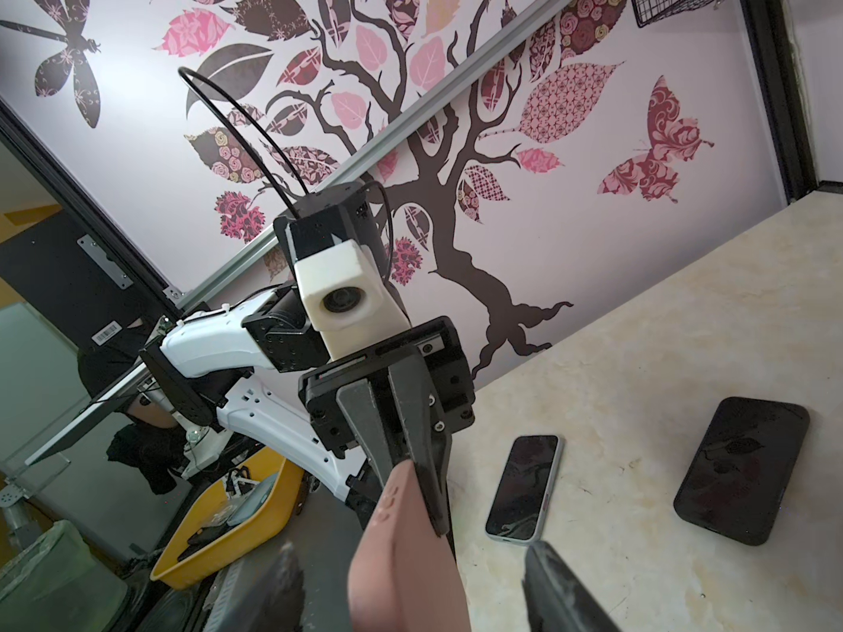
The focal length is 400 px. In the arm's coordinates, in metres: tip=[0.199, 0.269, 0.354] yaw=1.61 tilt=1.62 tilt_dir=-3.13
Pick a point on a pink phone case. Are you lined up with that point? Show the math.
Pink phone case: pixel (406, 588)
Where the gripper would land if lowered vertically: (407, 564)
Offset right in the image ≈ 0.004 m
Offset up in the image ≈ -0.011 m
Image right, in the arm's axes = (cos(yaw), sin(yaw)) = (cos(1.61), sin(1.61)) = (-0.039, 0.999)
Image up, in the arm's axes = (-sin(yaw), cos(yaw)) = (-0.999, -0.039)
Move = offset right * image right + offset up * image up = 0.004 * (-0.039, 0.999) + (-0.011) * (-0.999, -0.039) = (0.011, 0.004) m
Goal = tip + move = (0.199, 0.269) + (0.011, 0.004) = (0.210, 0.273) m
Length of the move = sqrt(0.011^2 + 0.004^2) = 0.012 m
Lined up (within 0.02 m)? 0.012 < 0.02, so yes
